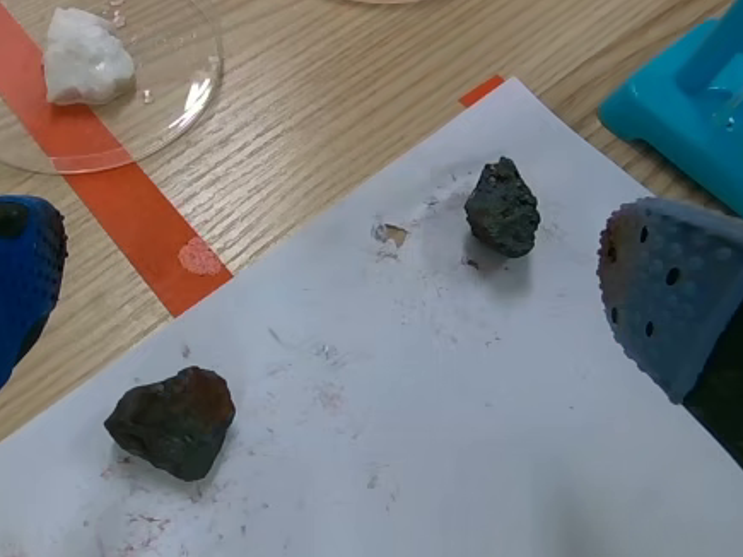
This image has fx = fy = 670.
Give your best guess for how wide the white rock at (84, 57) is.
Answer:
2.5 centimetres
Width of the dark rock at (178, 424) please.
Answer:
2.4 centimetres
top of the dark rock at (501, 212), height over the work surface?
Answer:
1.8 centimetres
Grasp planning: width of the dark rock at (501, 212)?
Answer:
1.8 centimetres
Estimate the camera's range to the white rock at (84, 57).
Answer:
20.6 centimetres
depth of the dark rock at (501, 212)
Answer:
17.9 centimetres
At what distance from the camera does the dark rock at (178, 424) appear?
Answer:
14.8 centimetres
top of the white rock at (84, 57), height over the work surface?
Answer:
1.5 centimetres
